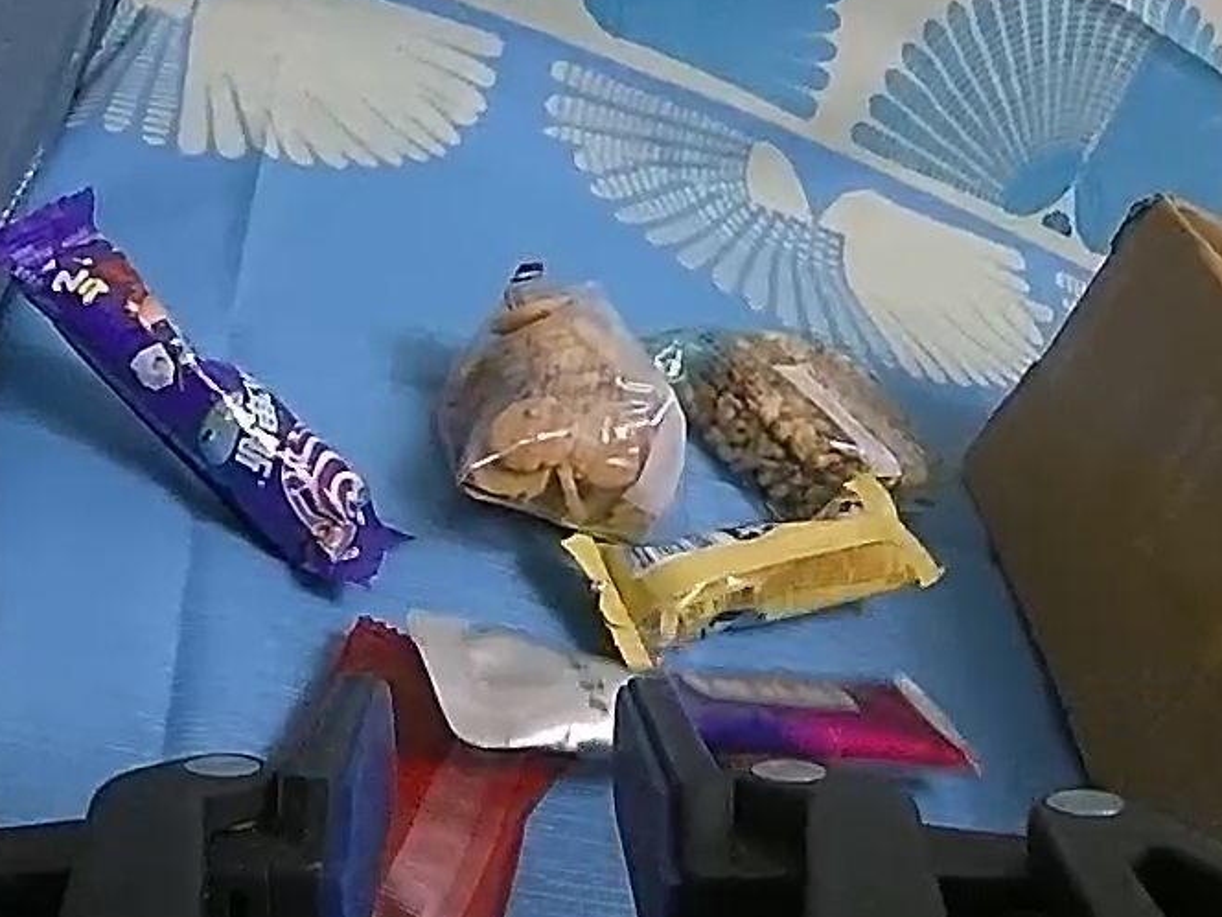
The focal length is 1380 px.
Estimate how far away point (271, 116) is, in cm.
50.6
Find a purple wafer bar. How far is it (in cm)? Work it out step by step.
Location: (197, 417)
Endpoints: (26, 213), (370, 576)
Size in pixels = sqrt((370 - 26)^2 + (576 - 213)^2) = 500 px
Actual size: about 11.6 cm
Depth = focal length * actual size / size in pixels = 1380 * 11.6 / 500 = 32.0 cm
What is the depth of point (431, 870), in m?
0.243
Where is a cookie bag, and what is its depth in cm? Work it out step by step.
Location: (556, 411)
Endpoints: (460, 358), (682, 473)
Size in pixels = sqrt((682 - 460)^2 + (473 - 358)^2) = 250 px
Actual size: about 6.6 cm
Depth = focal length * actual size / size in pixels = 1380 * 6.6 / 250 = 36.4 cm
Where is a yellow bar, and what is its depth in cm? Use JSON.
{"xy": [760, 575], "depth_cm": 34.9}
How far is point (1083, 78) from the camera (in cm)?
66.0
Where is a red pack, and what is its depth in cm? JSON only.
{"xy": [457, 835], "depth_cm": 25.1}
